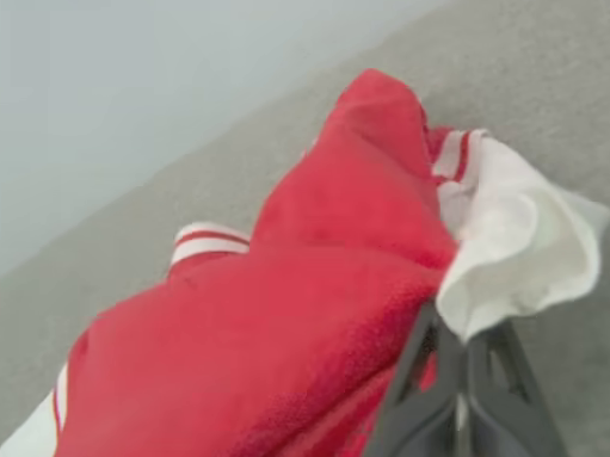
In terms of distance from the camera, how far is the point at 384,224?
0.460 ft

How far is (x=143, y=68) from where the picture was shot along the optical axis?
60.1 centimetres

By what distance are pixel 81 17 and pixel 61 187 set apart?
0.724 ft

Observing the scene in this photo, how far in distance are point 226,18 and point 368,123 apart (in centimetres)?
40.6

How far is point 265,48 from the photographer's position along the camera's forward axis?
22.39 inches

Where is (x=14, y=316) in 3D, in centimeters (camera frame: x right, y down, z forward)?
(-17.0, 5.4, 39.6)

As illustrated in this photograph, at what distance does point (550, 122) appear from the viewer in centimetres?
18.8

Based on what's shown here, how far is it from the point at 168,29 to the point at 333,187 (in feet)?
1.496

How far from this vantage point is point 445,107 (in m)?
0.232

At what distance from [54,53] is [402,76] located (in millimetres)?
429

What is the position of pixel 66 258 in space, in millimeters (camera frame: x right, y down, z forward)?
(-144, 20, 406)

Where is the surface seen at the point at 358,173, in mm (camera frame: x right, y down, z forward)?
(14, -15, 158)

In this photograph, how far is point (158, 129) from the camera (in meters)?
0.651

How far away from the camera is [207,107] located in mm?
626

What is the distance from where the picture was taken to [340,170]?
0.163m

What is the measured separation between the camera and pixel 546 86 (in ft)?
0.663

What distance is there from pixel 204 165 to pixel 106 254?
0.075 metres
